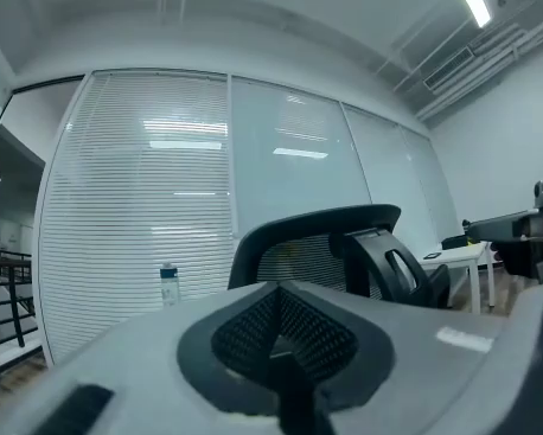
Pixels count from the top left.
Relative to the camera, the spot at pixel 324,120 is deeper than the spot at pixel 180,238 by 0.5 meters.
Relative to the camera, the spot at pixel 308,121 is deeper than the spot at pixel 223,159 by 0.3 meters.
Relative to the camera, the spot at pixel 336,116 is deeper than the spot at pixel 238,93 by 0.3 meters.
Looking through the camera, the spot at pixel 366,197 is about 1.3 meters away.
